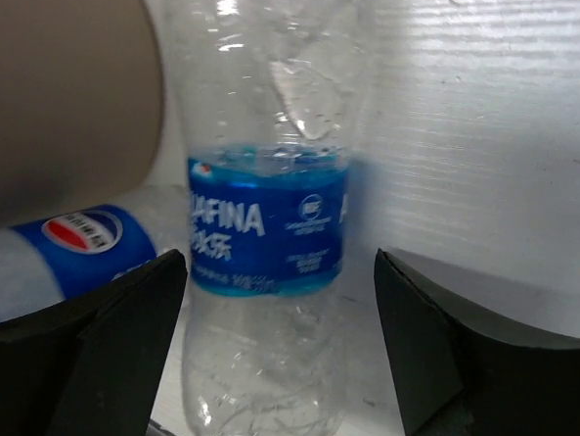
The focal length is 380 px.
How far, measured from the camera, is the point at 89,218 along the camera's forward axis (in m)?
0.15

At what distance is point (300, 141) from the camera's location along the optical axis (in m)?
0.17

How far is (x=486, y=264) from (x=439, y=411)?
7.4cm

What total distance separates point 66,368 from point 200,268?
2.30 inches

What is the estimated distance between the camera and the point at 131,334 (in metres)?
0.10

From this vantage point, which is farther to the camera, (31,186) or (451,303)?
(31,186)

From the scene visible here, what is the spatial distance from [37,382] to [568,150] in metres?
0.15

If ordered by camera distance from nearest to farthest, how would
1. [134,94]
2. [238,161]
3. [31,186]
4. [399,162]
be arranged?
1. [238,161]
2. [399,162]
3. [31,186]
4. [134,94]

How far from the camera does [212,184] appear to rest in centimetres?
11.7

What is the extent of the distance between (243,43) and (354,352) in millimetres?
148

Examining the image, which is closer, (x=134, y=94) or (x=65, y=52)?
(x=65, y=52)

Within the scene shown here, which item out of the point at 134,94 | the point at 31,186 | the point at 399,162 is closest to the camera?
the point at 399,162

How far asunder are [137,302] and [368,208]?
0.10 meters

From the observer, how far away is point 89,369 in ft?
0.26

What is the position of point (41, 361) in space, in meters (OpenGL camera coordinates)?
(-0.042, -0.024, -0.065)

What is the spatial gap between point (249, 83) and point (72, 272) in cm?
10.5

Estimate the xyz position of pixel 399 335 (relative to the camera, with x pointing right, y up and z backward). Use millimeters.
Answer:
(33, -35, -113)

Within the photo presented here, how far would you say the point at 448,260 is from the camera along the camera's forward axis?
0.15 metres

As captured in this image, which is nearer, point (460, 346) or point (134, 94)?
point (460, 346)

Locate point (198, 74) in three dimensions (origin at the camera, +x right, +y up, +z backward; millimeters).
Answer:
(-44, 69, -184)

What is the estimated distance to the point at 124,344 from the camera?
96 millimetres

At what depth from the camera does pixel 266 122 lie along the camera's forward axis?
17.1 cm

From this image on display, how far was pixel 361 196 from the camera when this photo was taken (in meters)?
0.16
